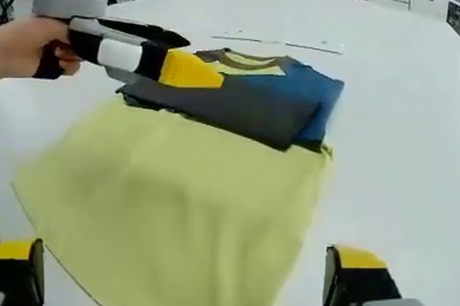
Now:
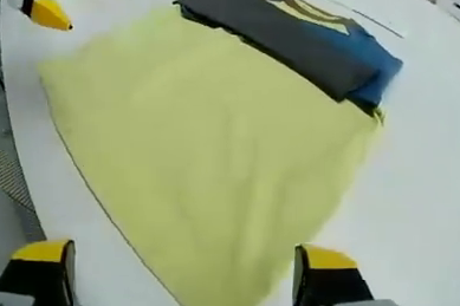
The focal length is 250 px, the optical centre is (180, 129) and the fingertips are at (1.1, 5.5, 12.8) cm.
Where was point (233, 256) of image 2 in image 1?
out of view
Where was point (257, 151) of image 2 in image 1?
[214, 222]
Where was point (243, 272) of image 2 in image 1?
out of view
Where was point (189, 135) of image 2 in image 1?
[152, 222]
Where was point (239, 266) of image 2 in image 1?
out of view
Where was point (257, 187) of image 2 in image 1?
[221, 252]
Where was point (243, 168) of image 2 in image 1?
[205, 240]
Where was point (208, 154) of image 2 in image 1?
[172, 235]
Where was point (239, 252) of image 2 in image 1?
out of view
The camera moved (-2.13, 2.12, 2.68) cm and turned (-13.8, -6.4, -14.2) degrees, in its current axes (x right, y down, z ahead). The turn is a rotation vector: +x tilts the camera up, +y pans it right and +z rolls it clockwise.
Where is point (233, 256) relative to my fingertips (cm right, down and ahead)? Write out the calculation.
Same point in image 1: out of view, so can't triangulate
Depth ≈ 14.0 cm
Right of the camera ≈ 3.4 cm
Down from the camera ≈ 8.0 cm
From the fingertips = (right, down, depth) - fingertips = (3.4, 8.0, 14.0) - (1.1, 5.5, 12.8) = (2.3, 2.5, 1.2) cm
Between the fingers? no
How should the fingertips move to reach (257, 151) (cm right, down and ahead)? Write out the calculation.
Same point in image 1: (214, 222)
Lens distortion: small
Corrected for the turn = (214, 222) rotated by (13.8, 6.4, 14.2) degrees = (224, 168)
Shift in x = 224 - 257 = -33 px
Pixels from centre = 224 - 180 = 44 px
Depth = (focal length × move right - pixels from centre × move ahead) / shift = (250 × (-2.13) - 44 × 2.68) / (-33) = (-532.5 - 117.92) / (-33) = -650.42 / (-33) = 19.7 cm
Right of the camera ≈ 6.3 cm
Down from the camera ≈ 1.8 cm
From the fingertips = (right, down, depth) - fingertips = (6.3, 1.8, 19.7) - (1.1, 5.5, 12.8) = (5.2, -3.7, 6.9) cm
Between the fingers? no
